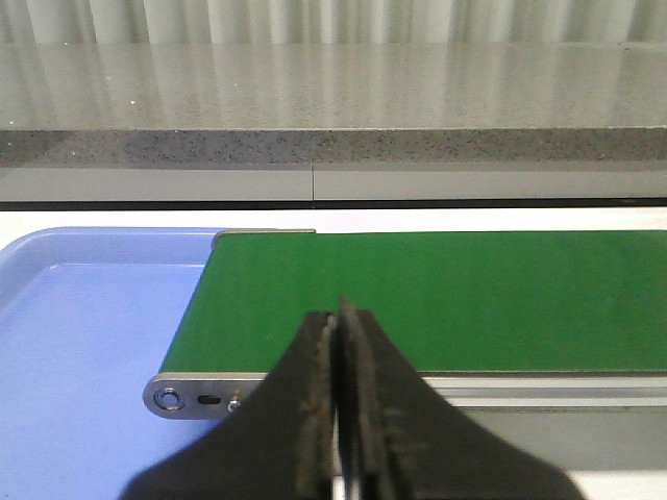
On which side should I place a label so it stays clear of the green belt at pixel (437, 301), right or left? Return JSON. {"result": "left"}
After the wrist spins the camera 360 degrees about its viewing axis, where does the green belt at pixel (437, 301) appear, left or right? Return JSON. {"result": "right"}
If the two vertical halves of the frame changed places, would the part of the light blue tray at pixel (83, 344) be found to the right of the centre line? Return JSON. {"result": "yes"}
